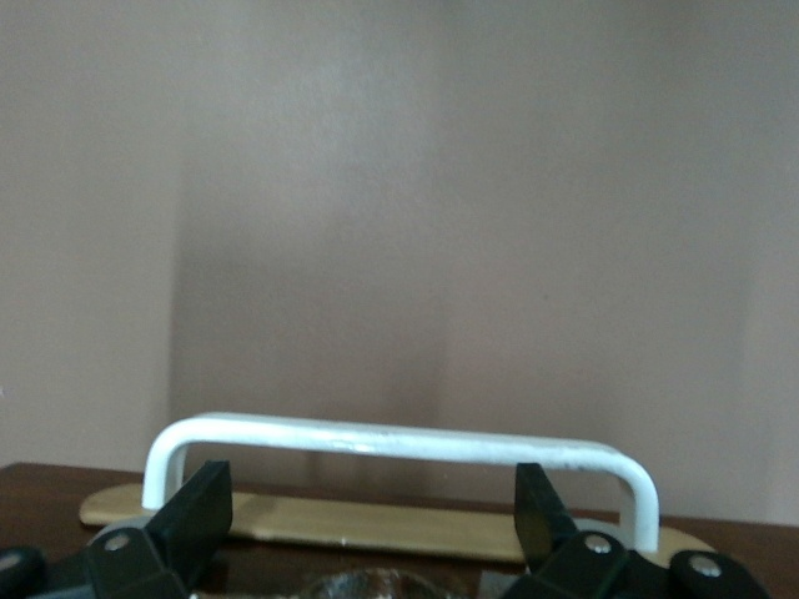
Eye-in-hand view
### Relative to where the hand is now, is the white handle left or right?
Left.

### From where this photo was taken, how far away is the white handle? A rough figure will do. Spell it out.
One hundred fifty millimetres.

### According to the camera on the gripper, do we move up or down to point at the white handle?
Up.

